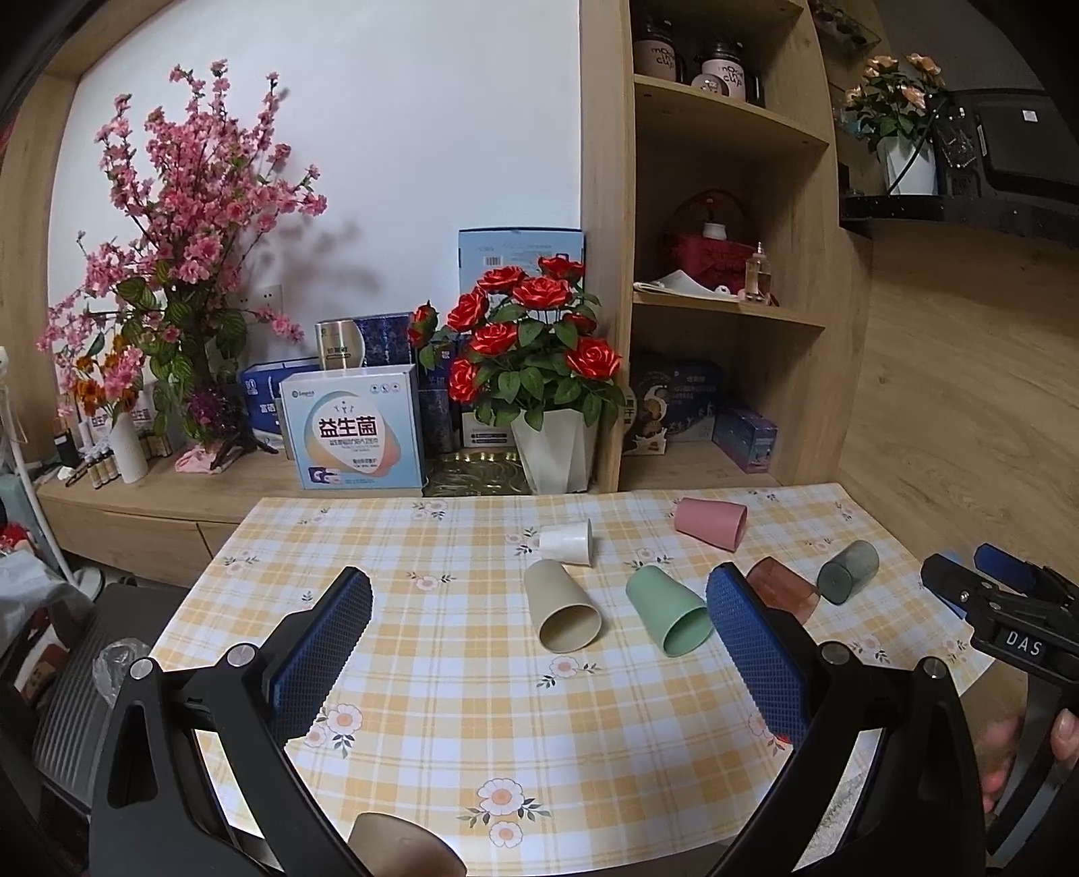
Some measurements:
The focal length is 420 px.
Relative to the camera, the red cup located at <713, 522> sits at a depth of 57.2 cm.
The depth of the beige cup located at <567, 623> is 45.1 cm.
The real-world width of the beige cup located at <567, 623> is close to 6.3 cm.
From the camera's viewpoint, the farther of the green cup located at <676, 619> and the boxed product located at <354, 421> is the boxed product.
